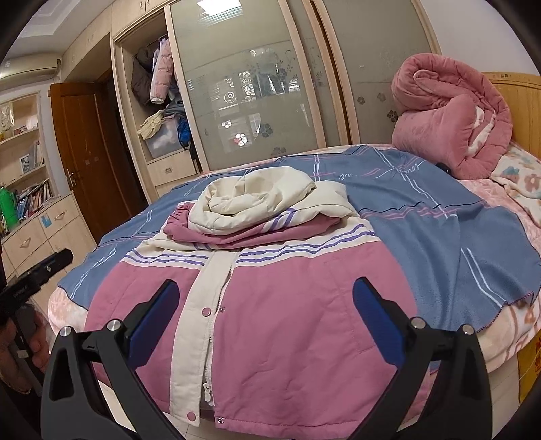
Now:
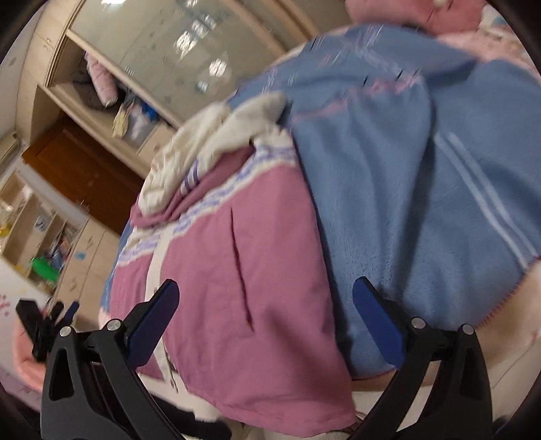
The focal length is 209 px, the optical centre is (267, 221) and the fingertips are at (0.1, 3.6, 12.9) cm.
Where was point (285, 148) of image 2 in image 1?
[375, 232]
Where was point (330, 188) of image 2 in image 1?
[410, 267]
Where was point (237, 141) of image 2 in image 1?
[339, 211]
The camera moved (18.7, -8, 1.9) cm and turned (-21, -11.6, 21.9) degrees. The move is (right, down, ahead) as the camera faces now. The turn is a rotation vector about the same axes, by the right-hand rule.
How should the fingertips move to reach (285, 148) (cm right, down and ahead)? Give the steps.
In image 1: (375, 232)
Lens distortion: too large to triangulate
Depth by eye: about 22.8 cm
Right of the camera: about 2.0 cm
Down from the camera: about -8.3 cm
Offset = (right, down, depth) - fingertips = (2.0, -8.3, 22.8) - (0.1, 3.6, 12.9) = (1.9, -11.9, 9.9) cm
Is that point where the fingertips would close? no
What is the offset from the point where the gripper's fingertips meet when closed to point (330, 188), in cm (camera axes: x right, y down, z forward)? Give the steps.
In image 1: (410, 267)
Lens distortion: too large to triangulate
Depth by eye: about 17.3 cm
Right of the camera: about 5.4 cm
Down from the camera: about -2.9 cm
Offset = (right, down, depth) - fingertips = (5.4, -2.9, 17.3) - (0.1, 3.6, 12.9) = (5.3, -6.5, 4.4) cm
Is that point where the fingertips would close? no
